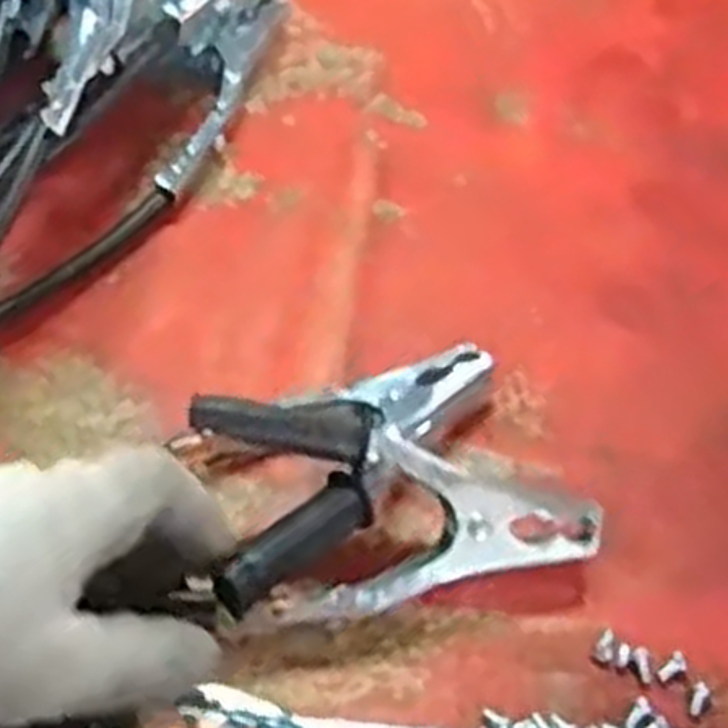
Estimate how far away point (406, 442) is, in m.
0.442
